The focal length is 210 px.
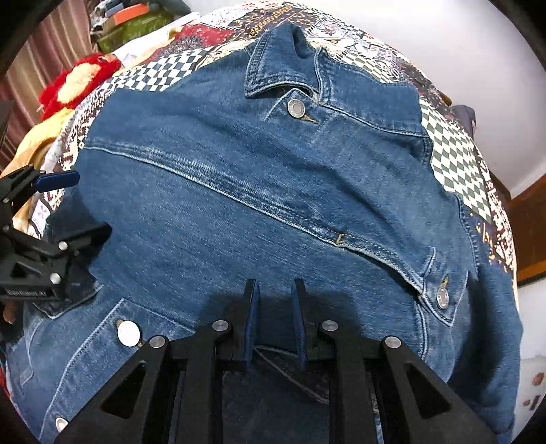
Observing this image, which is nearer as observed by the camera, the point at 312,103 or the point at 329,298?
the point at 329,298

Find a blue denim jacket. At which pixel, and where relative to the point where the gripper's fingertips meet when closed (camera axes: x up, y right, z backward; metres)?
[273, 188], offset (0.064, -0.003, -0.003)

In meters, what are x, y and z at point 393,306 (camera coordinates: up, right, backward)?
(-0.048, 0.076, -0.112)

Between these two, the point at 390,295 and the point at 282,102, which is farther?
the point at 282,102

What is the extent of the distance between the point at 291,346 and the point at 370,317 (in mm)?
51

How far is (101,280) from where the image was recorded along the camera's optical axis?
0.340 ft

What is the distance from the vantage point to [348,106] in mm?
152

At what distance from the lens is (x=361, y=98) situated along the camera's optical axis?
15.3 cm

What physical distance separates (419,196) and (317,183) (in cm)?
9.4

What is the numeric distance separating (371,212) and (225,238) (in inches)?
3.83

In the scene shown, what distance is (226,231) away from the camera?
12.3 cm

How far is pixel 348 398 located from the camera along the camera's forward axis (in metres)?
0.040

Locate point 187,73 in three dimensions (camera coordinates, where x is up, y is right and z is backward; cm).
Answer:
(22.4, -12.6, -21.7)

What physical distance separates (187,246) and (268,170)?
0.232ft

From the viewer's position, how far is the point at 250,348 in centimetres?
7.0

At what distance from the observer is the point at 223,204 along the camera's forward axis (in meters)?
0.128

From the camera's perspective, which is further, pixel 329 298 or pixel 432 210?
pixel 432 210

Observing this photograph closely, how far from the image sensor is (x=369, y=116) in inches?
5.94

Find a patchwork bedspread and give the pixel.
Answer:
(457, 160)
